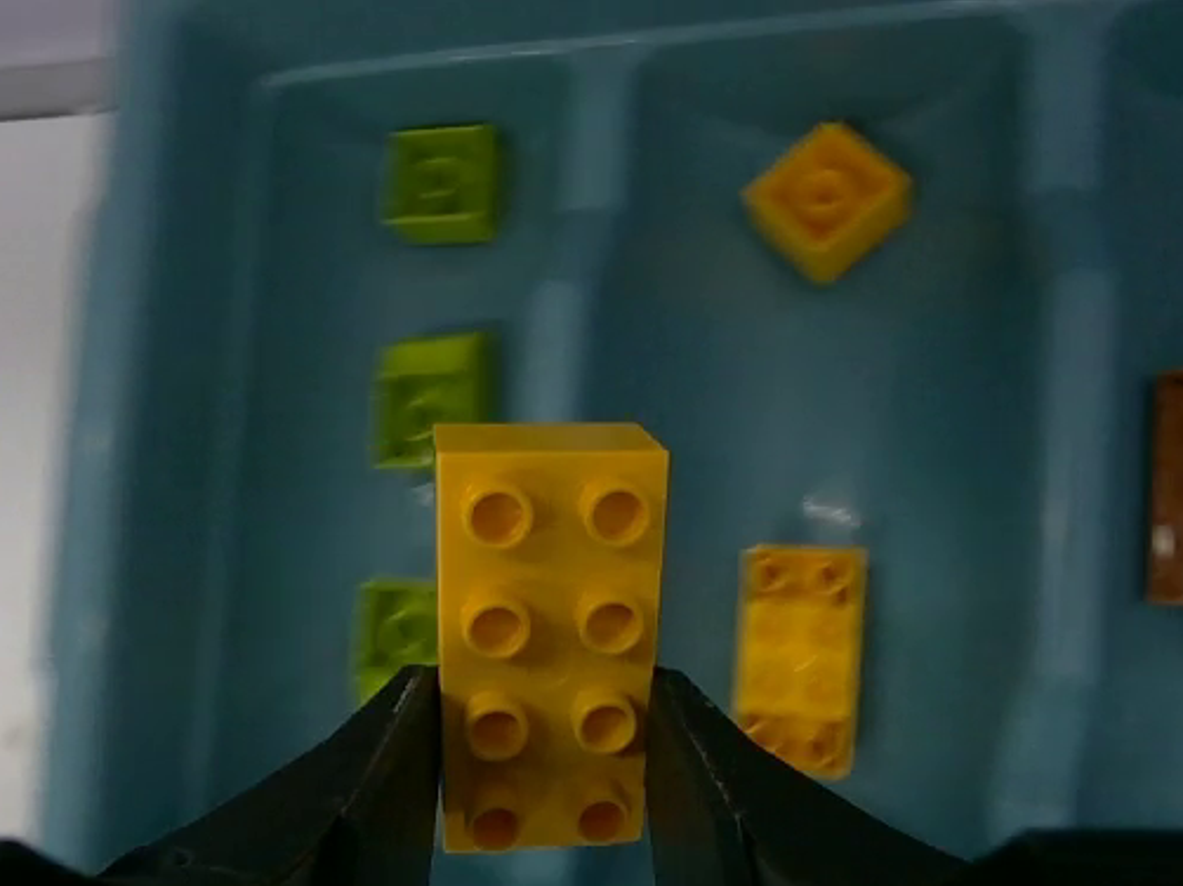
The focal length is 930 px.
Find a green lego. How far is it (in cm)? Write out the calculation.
Position in the image: (441, 168)
Edge pixels: (443, 128), (443, 243)
Size in pixels = 243 − 128 = 115 px
Physical size ≈ 3.6 cm
Depth = focal length × physical size / size in pixels = 930 × 3.6 / 115 = 29.1 cm
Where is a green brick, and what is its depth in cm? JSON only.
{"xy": [399, 609], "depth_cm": 29.8}
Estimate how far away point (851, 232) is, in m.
0.265
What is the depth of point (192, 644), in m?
0.279
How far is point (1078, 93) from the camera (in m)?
0.228
